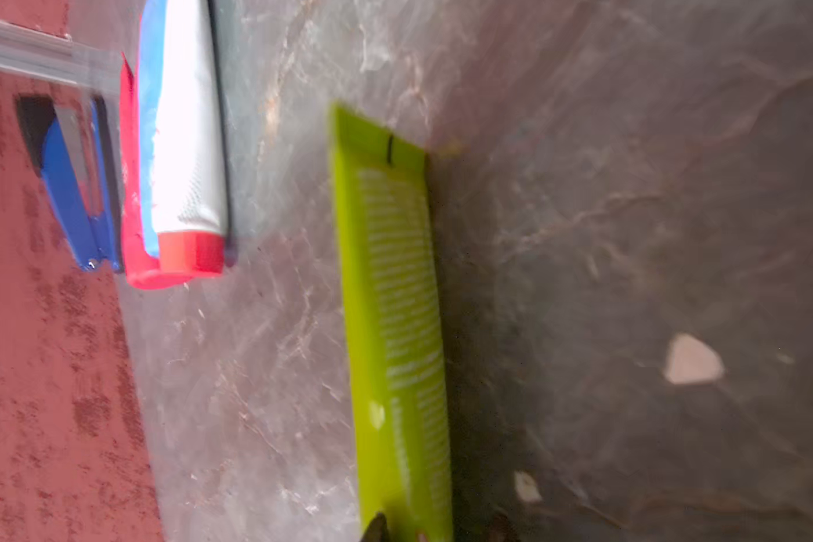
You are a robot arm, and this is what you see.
Question: With the white tube at column 187, row 118 as the reference, is the lime-green tube at column 398, row 329 down or up on screen?
Answer: down

Question: Imagine someone sliding the lime-green tube at column 398, row 329 over to the white tube at column 187, row 118. Right or left, in the image?
Answer: left

Question: Seen from the camera, does the lime-green tube at column 398, row 329 have to move closer or farther to get over to the white tube at column 187, row 118?
Answer: farther

